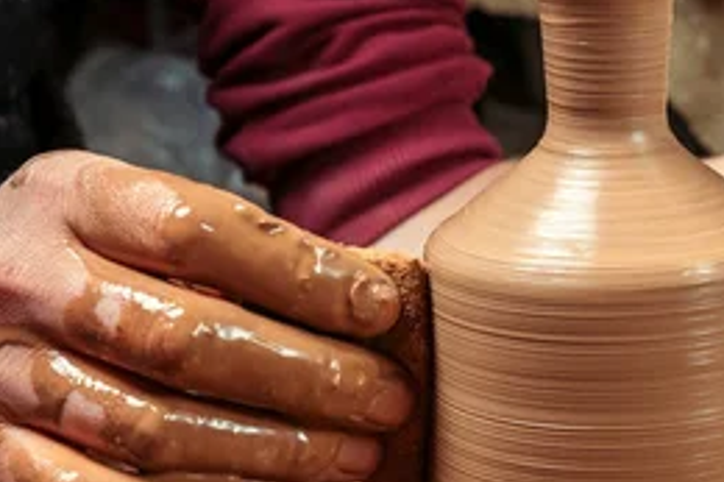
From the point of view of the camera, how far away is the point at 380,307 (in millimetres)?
1017

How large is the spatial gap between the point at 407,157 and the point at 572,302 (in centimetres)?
77

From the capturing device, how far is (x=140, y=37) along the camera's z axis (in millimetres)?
4212

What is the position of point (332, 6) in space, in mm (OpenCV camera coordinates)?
(-30, -240, 1769)

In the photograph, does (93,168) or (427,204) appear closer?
(93,168)

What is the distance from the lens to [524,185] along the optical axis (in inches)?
42.1

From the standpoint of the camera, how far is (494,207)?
107 centimetres

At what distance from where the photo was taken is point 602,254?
1.00 m

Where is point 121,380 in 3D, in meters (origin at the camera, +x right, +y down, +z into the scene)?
(-0.14, 0.08, 1.00)

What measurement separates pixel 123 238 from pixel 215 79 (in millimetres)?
885

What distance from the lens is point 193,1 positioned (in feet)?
6.23

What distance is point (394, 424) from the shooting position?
3.47ft

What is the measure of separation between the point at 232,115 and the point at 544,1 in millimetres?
831

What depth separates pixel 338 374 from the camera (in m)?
1.01

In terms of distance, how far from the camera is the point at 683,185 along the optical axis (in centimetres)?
104

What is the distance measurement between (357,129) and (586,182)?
2.38 feet

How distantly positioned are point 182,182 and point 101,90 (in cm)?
262

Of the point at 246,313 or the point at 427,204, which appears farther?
the point at 427,204

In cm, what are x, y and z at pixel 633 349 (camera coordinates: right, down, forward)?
(16, 6, 98)

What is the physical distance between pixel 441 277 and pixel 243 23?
2.66 ft
